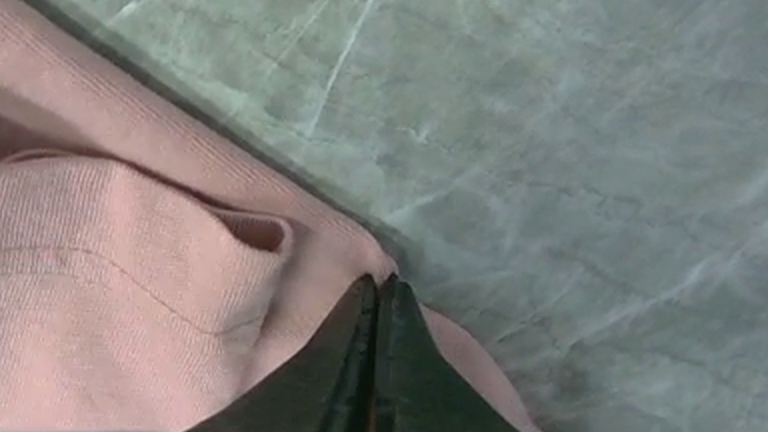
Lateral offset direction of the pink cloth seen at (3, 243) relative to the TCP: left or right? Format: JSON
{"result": "left"}
